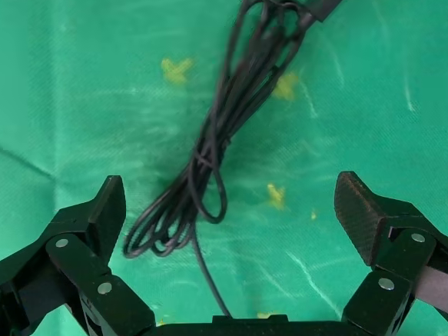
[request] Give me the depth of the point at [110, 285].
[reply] 8.0 centimeters
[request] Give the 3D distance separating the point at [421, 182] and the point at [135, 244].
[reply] 16.9 centimeters
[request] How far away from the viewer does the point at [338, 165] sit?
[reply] 18.9 centimeters
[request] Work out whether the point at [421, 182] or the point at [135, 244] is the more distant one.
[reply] the point at [421, 182]
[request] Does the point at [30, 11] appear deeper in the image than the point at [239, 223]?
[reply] no
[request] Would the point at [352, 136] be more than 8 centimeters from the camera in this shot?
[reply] yes
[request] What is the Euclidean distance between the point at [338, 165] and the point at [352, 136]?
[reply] 1.7 centimeters
